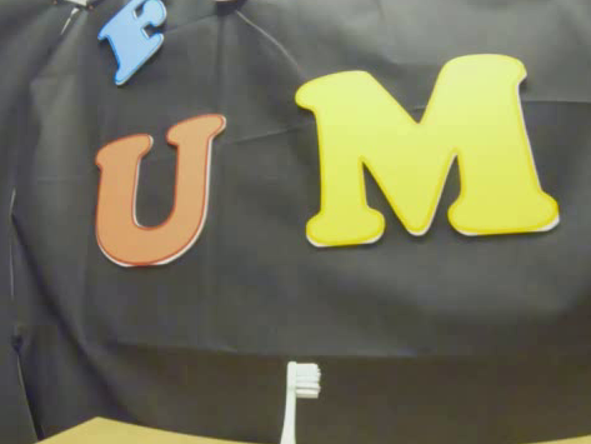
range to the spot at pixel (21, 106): 93.0 centimetres
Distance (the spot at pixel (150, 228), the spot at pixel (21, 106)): 70.1 centimetres
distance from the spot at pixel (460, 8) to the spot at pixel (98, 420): 110.3 centimetres
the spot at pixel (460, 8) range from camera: 56.8 centimetres
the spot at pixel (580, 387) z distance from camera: 41.0 centimetres
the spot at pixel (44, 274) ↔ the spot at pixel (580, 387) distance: 108.3 centimetres
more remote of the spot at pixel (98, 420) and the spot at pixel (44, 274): The spot at pixel (44, 274)
